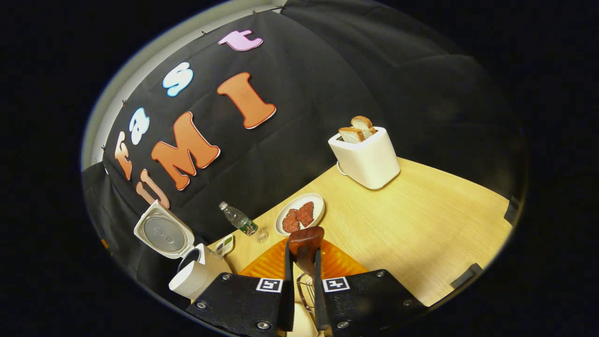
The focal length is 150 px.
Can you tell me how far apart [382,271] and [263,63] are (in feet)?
2.663

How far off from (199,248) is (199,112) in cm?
65.2

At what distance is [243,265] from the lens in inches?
16.29

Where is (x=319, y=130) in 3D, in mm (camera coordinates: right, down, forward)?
(81, -213, 663)

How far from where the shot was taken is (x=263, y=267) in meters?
0.085

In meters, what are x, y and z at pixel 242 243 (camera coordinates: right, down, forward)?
(-0.264, 0.361, 0.562)

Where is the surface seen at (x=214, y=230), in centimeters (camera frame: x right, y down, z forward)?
(-52.8, 40.4, 72.6)

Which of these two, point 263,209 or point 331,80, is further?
point 263,209

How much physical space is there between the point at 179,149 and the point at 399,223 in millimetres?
878

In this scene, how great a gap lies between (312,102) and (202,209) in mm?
843

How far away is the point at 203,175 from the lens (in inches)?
24.25

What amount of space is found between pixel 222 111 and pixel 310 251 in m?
0.679

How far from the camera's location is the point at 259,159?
25.73 inches

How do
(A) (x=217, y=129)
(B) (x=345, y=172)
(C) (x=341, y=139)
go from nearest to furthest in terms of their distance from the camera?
(C) (x=341, y=139), (B) (x=345, y=172), (A) (x=217, y=129)

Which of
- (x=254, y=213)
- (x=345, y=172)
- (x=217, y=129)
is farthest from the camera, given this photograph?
(x=254, y=213)

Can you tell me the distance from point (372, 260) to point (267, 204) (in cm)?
60.1

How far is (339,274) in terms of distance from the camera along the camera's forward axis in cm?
7.5

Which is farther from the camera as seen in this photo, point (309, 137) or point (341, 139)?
point (309, 137)

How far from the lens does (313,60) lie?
53.3cm

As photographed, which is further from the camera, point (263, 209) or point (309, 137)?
point (263, 209)

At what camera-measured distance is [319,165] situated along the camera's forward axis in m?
0.715

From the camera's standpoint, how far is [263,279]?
0.066m

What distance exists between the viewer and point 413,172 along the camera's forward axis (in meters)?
0.323
